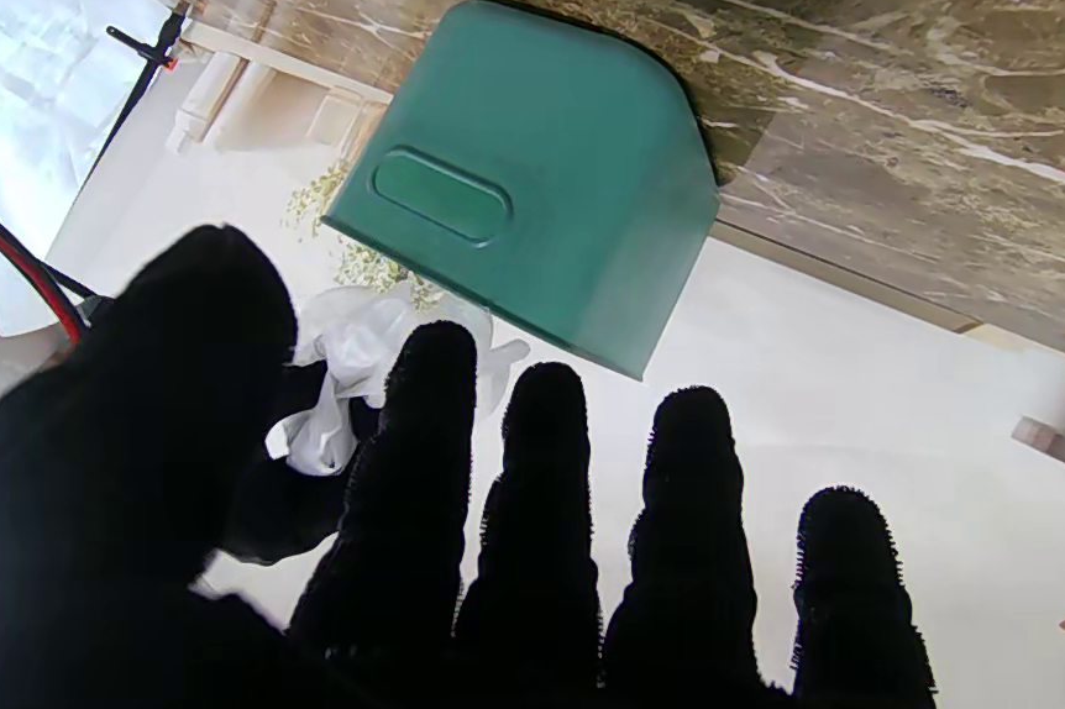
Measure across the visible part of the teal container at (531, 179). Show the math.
True size ≈ 14.1 cm
Edges: (479, 303), (617, 39)
Apparent size = √((617 - 479)² + (303 - 39)²) = 298 px
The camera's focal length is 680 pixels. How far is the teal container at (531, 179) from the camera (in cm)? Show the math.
Distance = focal length · true size / apparent size = 680 · 14.1 / 298 = 32.2 cm
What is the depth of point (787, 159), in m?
0.37
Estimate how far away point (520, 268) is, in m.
0.31
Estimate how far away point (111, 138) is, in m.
1.15
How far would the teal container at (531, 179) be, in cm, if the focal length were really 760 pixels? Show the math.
Distance = focal length · true size / apparent size = 760 · 14.1 / 298 = 36.0 cm
